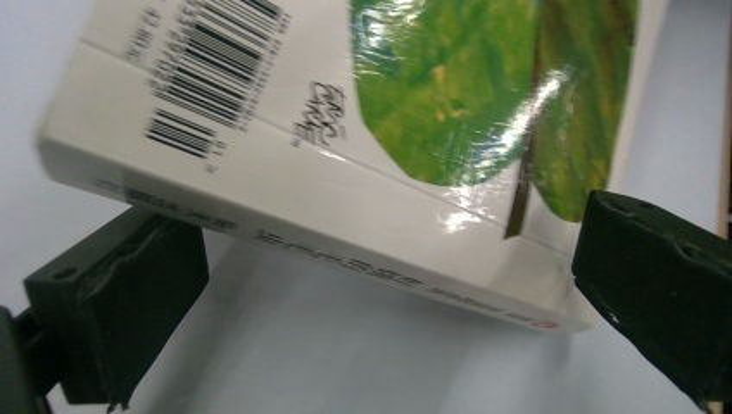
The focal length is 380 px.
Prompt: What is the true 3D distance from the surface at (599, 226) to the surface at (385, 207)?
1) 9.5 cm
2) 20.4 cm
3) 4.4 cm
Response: 3

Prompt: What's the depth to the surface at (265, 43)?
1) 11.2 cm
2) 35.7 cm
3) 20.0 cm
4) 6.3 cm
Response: 4

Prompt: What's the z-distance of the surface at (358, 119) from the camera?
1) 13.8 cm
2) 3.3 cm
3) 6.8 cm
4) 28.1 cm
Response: 3

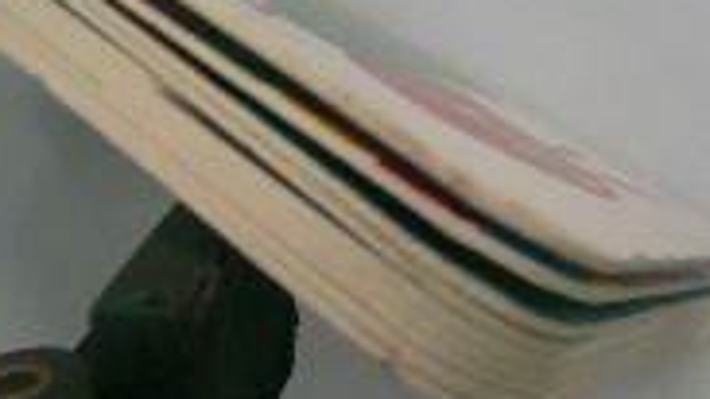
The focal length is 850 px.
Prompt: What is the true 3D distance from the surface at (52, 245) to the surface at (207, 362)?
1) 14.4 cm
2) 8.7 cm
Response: 1

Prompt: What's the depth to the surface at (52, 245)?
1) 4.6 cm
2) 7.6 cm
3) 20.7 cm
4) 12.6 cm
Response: 3

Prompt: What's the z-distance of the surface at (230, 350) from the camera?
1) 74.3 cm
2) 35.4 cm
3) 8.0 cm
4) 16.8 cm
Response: 3

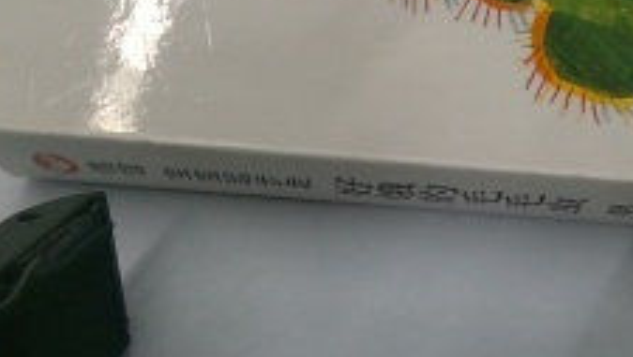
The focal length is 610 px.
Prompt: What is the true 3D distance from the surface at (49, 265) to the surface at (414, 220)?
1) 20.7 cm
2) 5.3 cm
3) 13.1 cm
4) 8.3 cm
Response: 2

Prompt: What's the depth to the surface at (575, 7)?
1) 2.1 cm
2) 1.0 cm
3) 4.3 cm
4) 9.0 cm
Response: 4

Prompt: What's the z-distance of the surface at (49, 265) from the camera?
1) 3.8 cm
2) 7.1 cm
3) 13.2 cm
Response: 2

